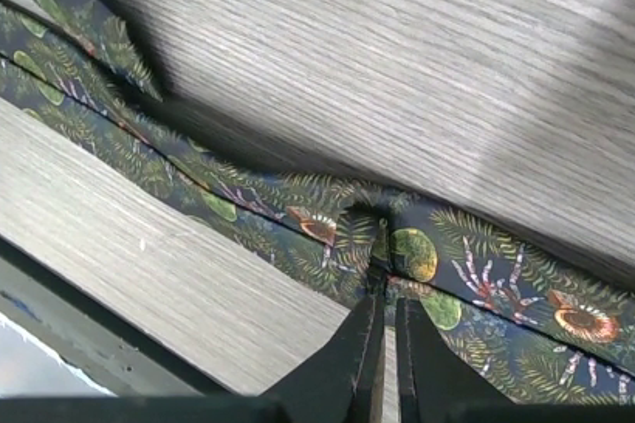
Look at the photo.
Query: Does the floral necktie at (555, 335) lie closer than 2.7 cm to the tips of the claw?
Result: no
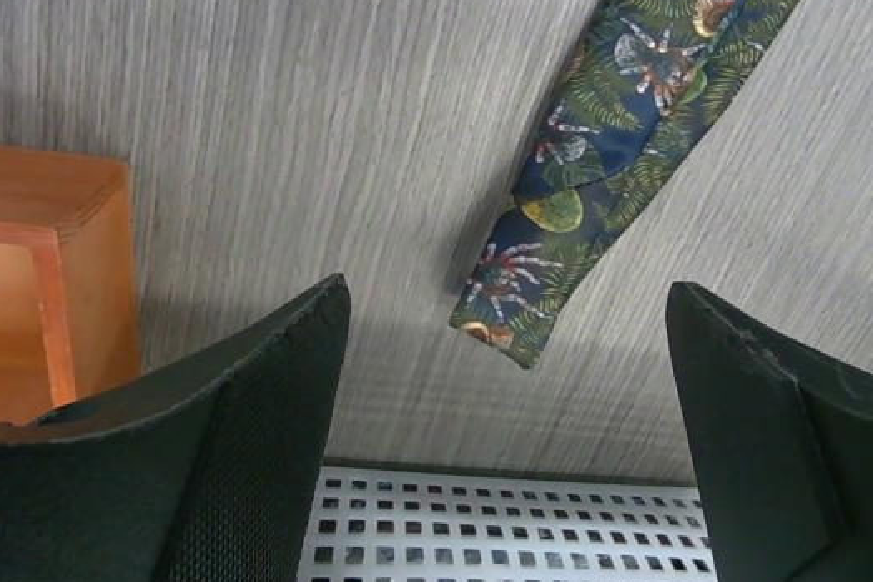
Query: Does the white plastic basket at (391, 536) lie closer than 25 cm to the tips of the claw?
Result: yes
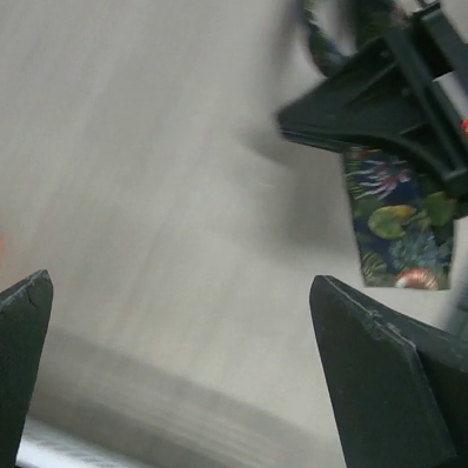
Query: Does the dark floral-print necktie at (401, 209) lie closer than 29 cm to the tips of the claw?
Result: yes
